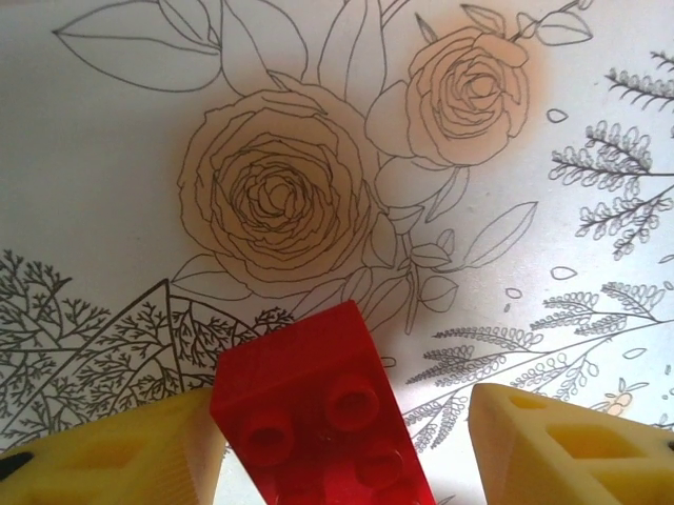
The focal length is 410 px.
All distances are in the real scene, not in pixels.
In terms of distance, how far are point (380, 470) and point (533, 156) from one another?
73 mm

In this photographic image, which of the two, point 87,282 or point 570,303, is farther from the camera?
point 570,303

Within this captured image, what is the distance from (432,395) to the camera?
103mm

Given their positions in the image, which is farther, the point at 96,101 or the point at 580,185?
the point at 580,185

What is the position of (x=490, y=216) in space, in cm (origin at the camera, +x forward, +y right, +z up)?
(9.0, 3.3, 0.8)

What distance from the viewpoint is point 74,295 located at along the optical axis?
8.0 centimetres

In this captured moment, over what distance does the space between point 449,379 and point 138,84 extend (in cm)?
9.3

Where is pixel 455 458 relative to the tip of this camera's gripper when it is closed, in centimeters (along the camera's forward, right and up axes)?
(1.8, 3.0, -2.2)

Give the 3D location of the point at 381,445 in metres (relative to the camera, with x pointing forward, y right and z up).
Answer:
(0.080, 0.008, -0.038)

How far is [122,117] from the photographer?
72 millimetres

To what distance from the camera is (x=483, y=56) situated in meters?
0.08

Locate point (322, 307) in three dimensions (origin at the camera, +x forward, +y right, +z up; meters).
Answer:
(0.090, -0.004, -0.012)

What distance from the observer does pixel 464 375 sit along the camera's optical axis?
10.3cm

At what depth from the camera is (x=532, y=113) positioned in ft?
0.28

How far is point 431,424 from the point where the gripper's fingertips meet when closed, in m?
0.03

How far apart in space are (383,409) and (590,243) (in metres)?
0.06

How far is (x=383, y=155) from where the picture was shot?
82mm

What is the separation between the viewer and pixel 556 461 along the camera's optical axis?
6.0cm

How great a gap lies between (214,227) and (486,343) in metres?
0.07

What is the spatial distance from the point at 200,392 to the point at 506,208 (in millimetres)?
77

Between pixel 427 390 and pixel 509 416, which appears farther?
pixel 427 390

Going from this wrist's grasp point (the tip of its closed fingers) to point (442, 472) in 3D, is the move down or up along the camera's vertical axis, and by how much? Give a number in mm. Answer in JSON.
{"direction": "down", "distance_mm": 27}

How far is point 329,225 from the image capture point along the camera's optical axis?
84mm

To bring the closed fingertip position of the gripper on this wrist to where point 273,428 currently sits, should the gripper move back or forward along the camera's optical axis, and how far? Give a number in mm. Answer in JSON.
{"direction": "back", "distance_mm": 21}
